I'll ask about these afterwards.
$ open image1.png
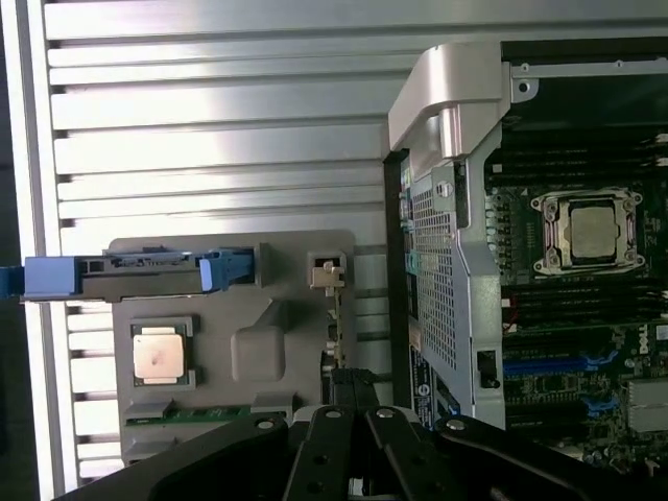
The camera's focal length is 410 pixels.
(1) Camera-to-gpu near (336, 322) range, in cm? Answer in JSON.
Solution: {"result_cm": 31.0}
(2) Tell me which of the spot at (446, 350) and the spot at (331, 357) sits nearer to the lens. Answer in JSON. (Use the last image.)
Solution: {"result": "spot at (446, 350)"}
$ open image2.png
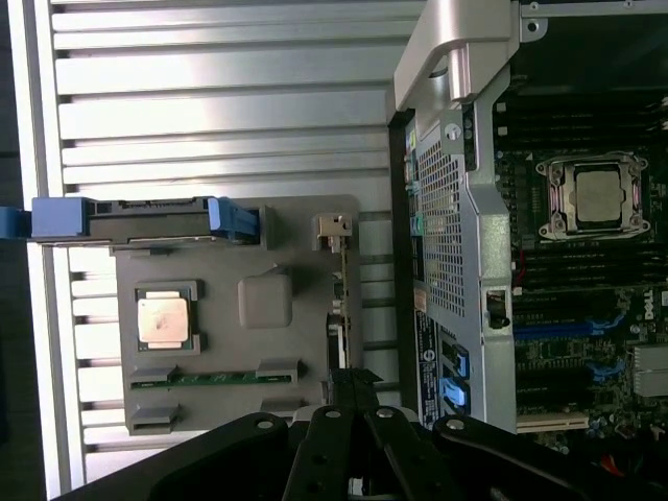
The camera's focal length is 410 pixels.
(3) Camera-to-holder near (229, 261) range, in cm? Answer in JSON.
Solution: {"result_cm": 36.7}
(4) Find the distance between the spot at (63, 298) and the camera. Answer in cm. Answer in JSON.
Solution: {"result_cm": 37.1}
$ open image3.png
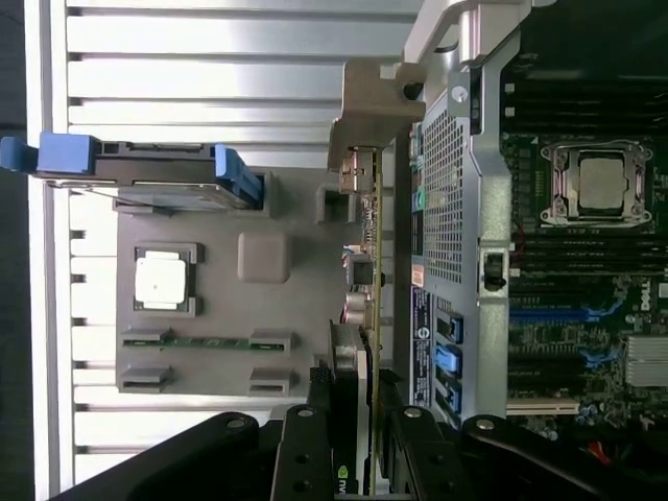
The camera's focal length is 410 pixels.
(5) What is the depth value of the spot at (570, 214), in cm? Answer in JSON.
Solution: {"result_cm": 35.7}
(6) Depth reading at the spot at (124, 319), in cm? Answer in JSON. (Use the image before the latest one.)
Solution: {"result_cm": 36.4}
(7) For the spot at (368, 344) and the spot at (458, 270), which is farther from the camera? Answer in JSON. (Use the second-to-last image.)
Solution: {"result": "spot at (368, 344)"}
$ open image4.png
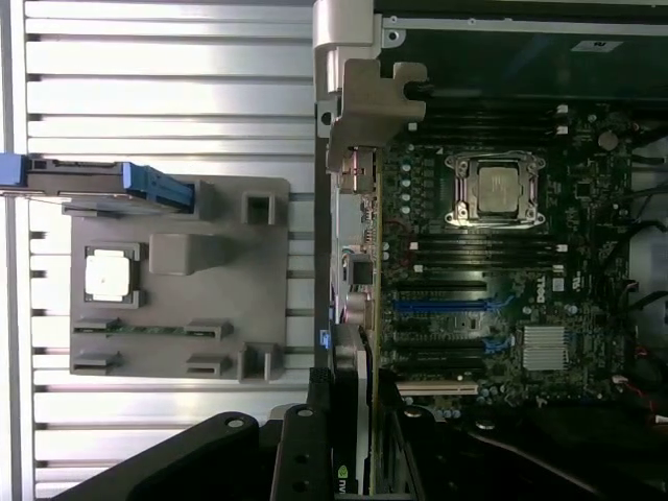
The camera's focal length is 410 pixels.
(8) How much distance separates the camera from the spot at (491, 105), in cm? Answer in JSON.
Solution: {"result_cm": 40.4}
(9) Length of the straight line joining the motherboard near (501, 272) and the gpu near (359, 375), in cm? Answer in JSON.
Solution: {"result_cm": 32.3}
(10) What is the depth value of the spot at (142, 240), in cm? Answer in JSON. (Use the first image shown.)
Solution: {"result_cm": 36.9}
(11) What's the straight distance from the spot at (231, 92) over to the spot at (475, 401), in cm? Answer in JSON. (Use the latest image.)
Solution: {"result_cm": 40.0}
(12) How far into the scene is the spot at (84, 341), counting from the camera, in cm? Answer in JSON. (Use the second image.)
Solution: {"result_cm": 37.4}
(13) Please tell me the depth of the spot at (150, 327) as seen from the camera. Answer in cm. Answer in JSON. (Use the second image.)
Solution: {"result_cm": 35.0}
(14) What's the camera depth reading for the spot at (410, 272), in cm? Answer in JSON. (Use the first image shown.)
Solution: {"result_cm": 34.6}
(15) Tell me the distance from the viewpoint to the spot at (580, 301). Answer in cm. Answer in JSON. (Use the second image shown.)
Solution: {"result_cm": 36.2}
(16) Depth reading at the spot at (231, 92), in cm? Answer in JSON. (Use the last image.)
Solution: {"result_cm": 41.9}
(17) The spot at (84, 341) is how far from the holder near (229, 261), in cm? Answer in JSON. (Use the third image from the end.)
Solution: {"result_cm": 15.5}
